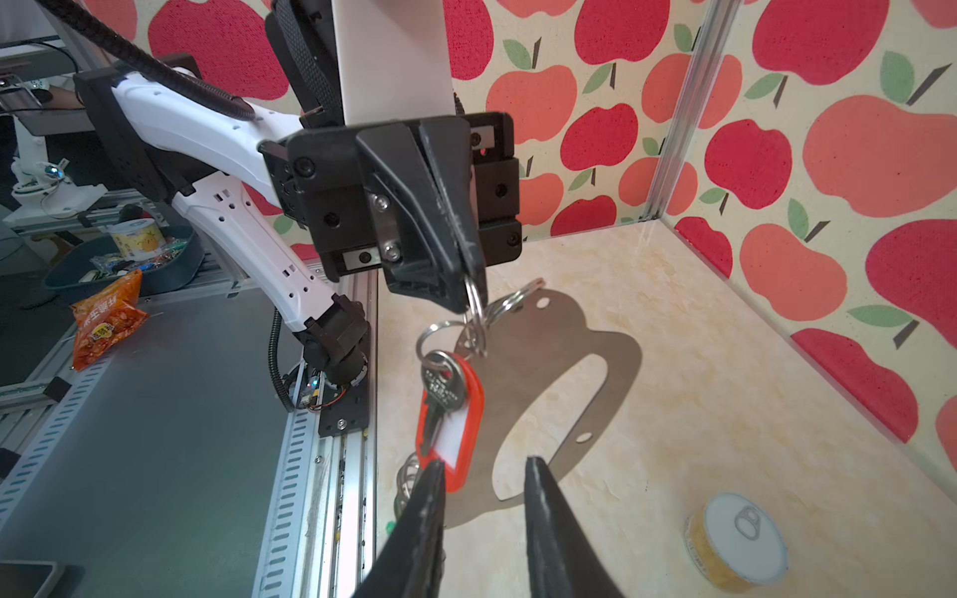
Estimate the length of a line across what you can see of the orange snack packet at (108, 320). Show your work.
Physical size ≈ 9.2 cm
Opposite edges: (94, 295), (120, 341)
Apparent size = √((120 - 94)² + (341 - 295)²) = 53 px
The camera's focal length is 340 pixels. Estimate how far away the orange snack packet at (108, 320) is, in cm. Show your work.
Distance from the camera = focal length × physical size / apparent size = 340 × 9.2 / 53 = 59.0 cm
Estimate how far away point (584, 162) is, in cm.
78.2
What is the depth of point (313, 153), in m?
0.130
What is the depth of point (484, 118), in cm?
16.3
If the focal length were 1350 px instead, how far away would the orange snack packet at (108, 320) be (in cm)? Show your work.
Distance from the camera = focal length × physical size / apparent size = 1350 × 9.2 / 53 = 234.3 cm
